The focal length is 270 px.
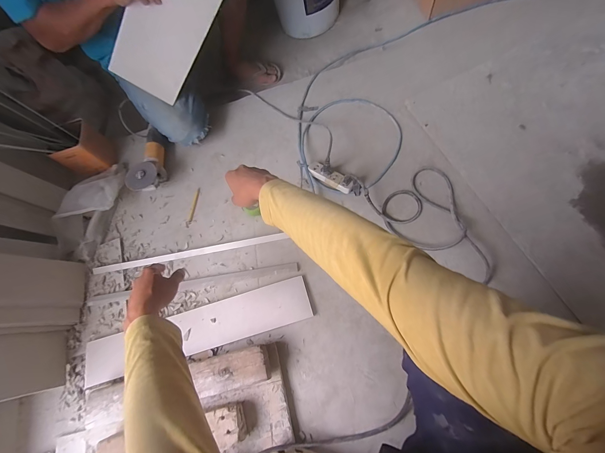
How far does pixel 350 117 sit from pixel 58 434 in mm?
1153

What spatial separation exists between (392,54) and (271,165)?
23.87 inches

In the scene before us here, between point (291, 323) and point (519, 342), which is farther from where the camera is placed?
point (291, 323)

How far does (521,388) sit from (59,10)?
1.064 metres

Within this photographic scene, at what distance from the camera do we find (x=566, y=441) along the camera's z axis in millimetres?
159

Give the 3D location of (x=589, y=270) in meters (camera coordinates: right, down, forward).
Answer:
(0.672, 0.103, 0.634)

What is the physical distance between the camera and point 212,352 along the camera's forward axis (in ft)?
2.198

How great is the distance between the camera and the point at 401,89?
0.892 m

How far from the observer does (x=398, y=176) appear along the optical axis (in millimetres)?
782

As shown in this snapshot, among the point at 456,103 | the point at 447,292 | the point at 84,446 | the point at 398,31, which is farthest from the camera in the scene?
the point at 398,31

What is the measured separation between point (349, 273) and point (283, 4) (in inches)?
46.00

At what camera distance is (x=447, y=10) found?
938 millimetres

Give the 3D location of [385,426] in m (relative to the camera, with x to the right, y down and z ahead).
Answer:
(0.178, 0.432, 0.582)

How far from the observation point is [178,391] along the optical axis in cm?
31.1

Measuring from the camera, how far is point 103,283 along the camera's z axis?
76.5 cm

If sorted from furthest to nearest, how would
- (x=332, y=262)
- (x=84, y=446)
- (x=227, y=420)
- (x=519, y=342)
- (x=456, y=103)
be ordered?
(x=456, y=103), (x=84, y=446), (x=227, y=420), (x=332, y=262), (x=519, y=342)

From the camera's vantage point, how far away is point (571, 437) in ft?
0.514

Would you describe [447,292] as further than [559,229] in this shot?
No

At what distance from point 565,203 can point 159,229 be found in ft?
3.637

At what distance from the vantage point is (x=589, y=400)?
15.2 centimetres

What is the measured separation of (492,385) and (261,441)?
0.571 meters

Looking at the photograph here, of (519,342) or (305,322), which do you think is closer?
(519,342)

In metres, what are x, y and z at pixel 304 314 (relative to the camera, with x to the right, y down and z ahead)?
(0.004, 0.219, 0.672)
